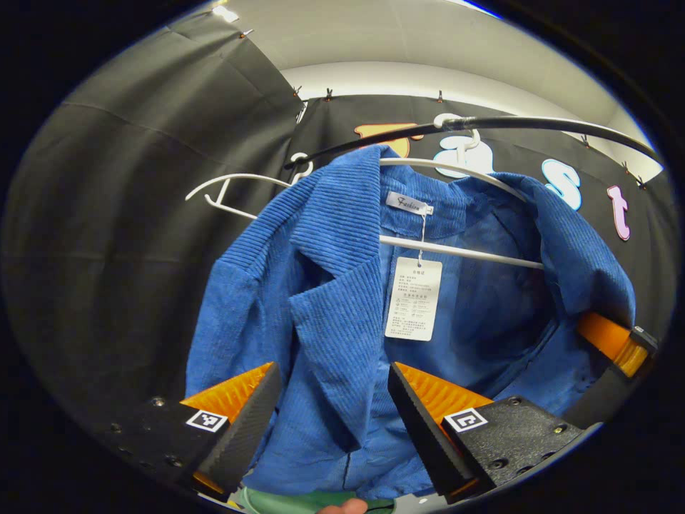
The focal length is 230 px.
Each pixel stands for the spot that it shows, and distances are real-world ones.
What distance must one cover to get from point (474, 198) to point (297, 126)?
3.316 ft

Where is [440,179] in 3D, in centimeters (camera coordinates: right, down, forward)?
(31.0, -27.8, 63.7)

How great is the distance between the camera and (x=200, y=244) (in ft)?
2.065

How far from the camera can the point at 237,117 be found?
599 mm

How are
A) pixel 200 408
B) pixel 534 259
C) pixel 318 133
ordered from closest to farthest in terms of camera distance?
1. pixel 200 408
2. pixel 534 259
3. pixel 318 133

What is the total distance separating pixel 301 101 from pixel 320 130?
0.284m

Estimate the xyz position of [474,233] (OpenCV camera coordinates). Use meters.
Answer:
(0.133, -0.028, 0.202)

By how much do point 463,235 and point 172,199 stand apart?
26.96 inches

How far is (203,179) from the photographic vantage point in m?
0.578

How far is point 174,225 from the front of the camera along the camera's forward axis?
524 mm

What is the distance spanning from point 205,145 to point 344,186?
2.113ft

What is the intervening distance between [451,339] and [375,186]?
169 mm

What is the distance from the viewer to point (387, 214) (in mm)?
223

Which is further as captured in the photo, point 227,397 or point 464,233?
point 464,233

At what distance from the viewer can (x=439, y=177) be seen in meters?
0.639

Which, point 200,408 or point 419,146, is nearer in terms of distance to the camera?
point 200,408

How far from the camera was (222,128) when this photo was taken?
568 millimetres

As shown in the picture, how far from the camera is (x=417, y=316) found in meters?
0.189

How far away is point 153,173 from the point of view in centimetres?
40.4

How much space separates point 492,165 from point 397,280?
696 millimetres

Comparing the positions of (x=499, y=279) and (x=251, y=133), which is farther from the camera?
(x=251, y=133)

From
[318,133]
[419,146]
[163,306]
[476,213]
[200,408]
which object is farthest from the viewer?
[318,133]

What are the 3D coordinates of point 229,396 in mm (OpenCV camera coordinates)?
(-58, 82, 87)
